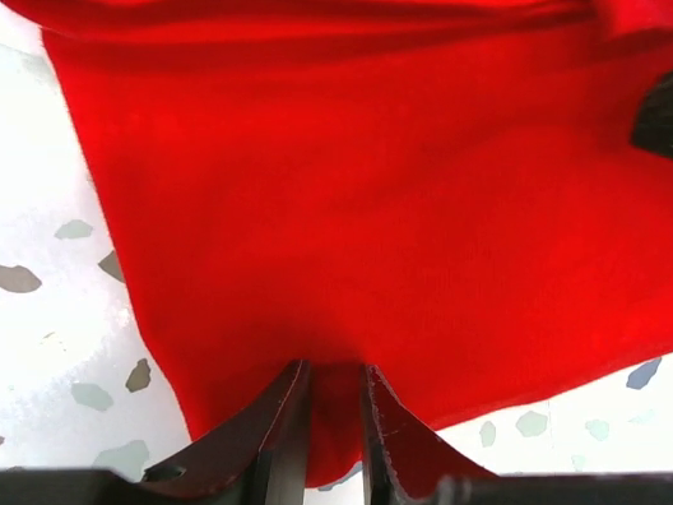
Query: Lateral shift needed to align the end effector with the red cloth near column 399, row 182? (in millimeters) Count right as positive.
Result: 19
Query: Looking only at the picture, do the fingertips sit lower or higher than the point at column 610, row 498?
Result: higher
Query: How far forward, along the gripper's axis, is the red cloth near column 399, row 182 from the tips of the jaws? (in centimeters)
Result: 4
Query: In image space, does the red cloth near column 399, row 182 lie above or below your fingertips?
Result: above
